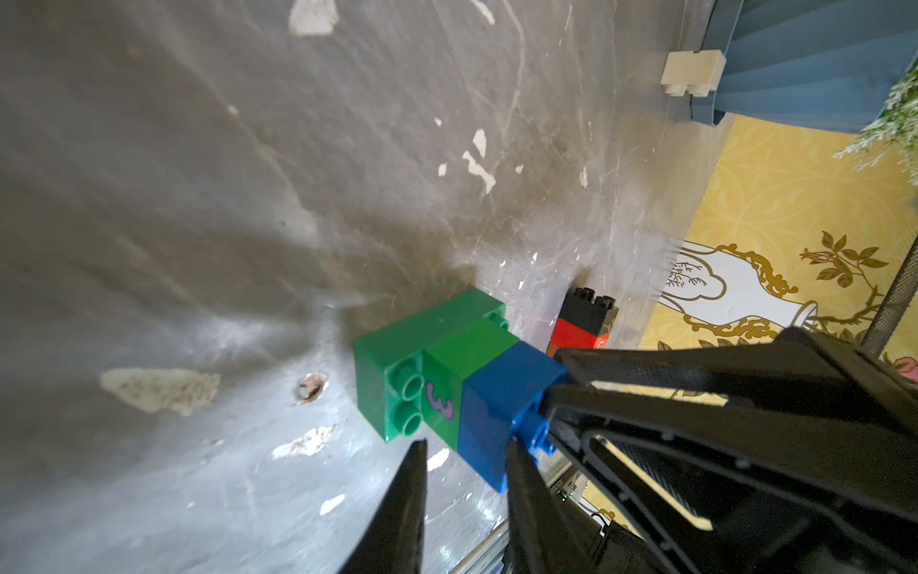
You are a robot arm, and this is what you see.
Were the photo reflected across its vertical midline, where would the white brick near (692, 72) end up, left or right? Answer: Left
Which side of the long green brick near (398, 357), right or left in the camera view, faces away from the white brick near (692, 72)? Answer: Left
